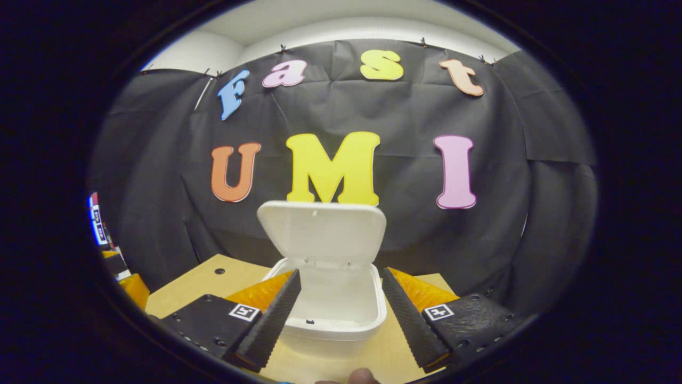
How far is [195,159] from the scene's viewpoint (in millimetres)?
660

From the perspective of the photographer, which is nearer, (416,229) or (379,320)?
(379,320)

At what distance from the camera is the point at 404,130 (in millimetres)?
531

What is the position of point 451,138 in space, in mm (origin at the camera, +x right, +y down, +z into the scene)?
(404, -284, 482)

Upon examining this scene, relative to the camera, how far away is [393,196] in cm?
56.6

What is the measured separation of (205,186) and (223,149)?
232 mm

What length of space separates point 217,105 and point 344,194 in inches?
37.16

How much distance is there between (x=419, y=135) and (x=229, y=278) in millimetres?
989

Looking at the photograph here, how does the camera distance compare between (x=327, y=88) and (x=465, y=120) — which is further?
(x=327, y=88)

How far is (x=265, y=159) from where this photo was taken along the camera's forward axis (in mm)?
625

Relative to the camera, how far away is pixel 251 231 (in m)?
0.673

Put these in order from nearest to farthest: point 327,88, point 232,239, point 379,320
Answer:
1. point 379,320
2. point 327,88
3. point 232,239

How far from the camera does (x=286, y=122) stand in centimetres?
59.5

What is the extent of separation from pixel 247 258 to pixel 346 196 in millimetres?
571

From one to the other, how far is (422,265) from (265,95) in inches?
43.07

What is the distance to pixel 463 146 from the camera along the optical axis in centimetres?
47.2

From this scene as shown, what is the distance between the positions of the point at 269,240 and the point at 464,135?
0.897 meters

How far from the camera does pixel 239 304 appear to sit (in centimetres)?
7.1

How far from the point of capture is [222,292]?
48.1 cm

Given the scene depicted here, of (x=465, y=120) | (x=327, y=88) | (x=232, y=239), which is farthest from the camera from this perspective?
(x=232, y=239)

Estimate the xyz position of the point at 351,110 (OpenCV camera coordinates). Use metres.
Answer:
(0.051, -0.415, 0.556)

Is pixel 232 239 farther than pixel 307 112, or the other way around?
pixel 232 239

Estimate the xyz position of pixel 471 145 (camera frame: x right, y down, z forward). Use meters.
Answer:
(0.490, -0.263, 0.462)
